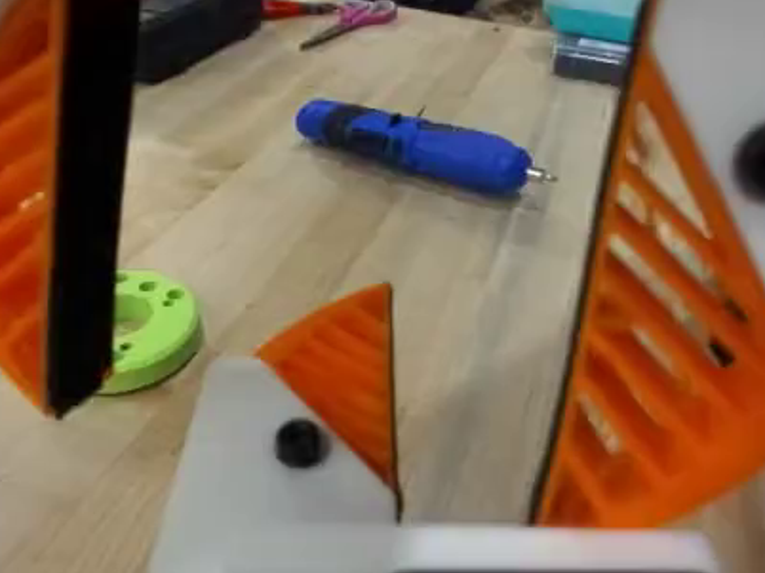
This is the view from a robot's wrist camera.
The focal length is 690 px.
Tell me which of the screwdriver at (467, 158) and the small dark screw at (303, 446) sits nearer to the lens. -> The small dark screw.
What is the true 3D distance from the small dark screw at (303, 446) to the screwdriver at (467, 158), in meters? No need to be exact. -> 0.46 m.
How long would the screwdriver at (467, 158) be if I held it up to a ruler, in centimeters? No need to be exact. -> 23 cm.
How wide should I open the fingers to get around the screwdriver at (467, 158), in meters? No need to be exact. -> 0.04 m.
